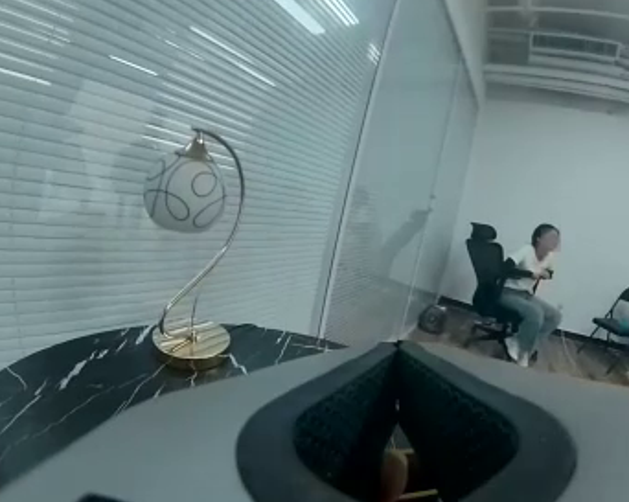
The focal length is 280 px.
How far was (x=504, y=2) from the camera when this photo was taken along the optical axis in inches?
66.33

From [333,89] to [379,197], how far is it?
22.50 inches

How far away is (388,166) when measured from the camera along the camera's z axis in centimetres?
122.4

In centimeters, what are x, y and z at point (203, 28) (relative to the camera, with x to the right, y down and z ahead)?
(-26.4, -44.1, 47.6)

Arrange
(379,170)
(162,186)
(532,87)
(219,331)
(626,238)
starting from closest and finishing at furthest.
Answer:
(162,186) → (219,331) → (379,170) → (626,238) → (532,87)

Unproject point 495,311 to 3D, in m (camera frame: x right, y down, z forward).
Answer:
(1.403, 0.547, 1.915)

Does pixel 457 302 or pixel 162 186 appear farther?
pixel 457 302

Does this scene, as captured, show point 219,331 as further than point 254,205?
No

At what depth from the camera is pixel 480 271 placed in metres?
2.110

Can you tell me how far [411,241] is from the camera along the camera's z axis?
173.3cm

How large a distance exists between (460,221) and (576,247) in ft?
4.365

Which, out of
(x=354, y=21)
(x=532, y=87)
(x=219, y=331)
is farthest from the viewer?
(x=532, y=87)

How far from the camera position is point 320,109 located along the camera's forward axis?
802 millimetres

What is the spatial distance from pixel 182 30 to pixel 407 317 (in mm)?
2158

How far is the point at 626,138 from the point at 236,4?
12.047 ft

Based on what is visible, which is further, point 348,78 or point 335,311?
point 335,311

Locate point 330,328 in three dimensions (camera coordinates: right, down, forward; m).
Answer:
(0.059, 0.334, 1.216)

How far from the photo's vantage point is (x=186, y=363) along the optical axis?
49.3 centimetres

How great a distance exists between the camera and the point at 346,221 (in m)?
1.060

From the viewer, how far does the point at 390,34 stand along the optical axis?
0.892 m

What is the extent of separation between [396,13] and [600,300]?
331.0cm

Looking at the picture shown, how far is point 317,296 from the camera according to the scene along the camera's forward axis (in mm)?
1088

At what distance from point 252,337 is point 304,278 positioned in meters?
0.384
